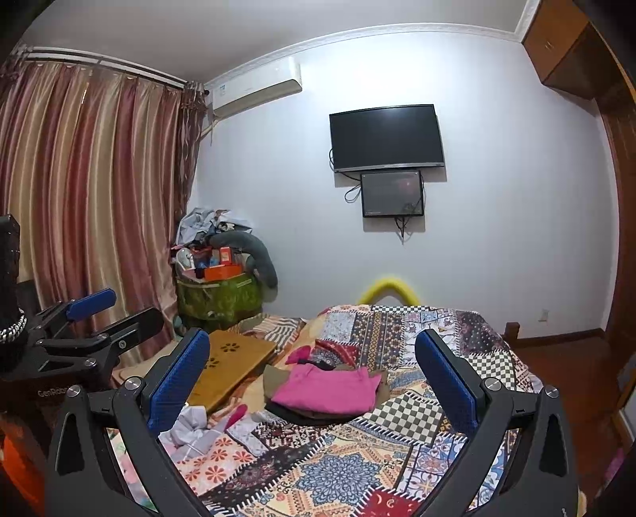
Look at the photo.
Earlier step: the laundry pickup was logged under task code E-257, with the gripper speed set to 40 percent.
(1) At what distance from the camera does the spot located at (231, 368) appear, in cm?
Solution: 77.7
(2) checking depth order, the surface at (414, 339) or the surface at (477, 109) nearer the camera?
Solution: surface at (414, 339)
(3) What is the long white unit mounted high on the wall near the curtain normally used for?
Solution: Cooling the room's air
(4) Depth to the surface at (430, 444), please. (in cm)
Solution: 35.1
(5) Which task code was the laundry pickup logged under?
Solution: The laundry pickup was logged under task code E-257.
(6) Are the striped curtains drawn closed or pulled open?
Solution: The striped curtains are drawn closed.
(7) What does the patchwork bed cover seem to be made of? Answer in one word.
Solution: Fabric
